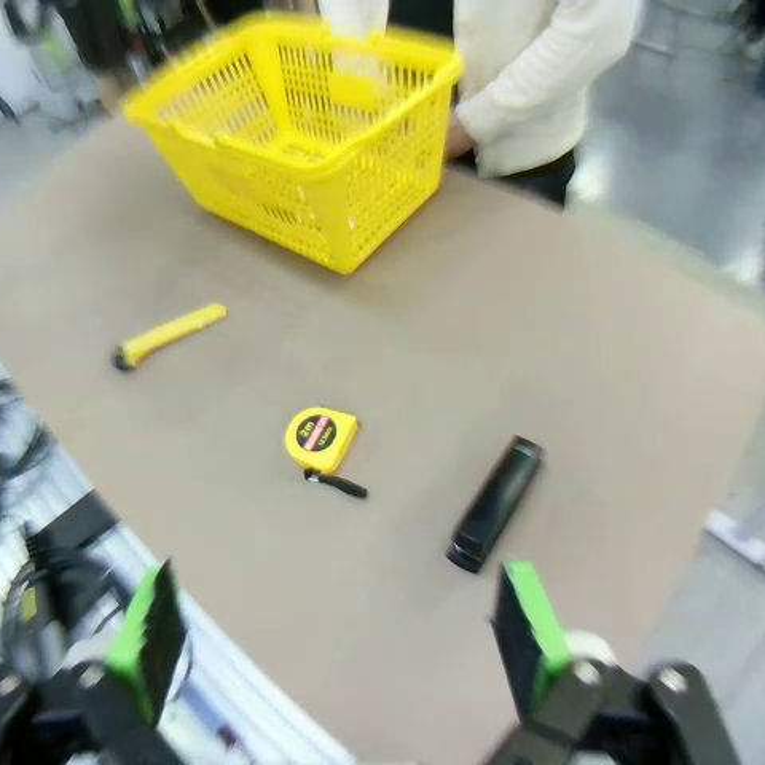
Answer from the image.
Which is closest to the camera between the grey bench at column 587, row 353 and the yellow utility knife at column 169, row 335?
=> grey bench
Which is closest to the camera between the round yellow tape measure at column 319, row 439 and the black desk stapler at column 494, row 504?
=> black desk stapler
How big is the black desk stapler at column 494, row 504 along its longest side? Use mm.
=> 121
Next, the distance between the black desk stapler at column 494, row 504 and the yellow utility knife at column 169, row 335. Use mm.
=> 409
